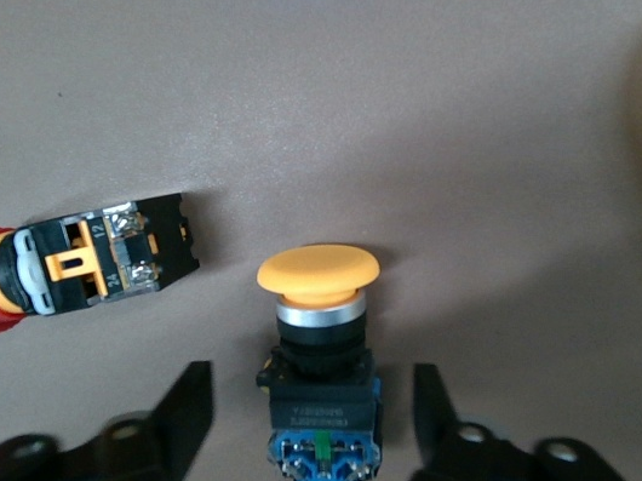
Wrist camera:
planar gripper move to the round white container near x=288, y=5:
not in frame
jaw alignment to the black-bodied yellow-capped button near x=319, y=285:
0.2 cm right, 4.0 cm up
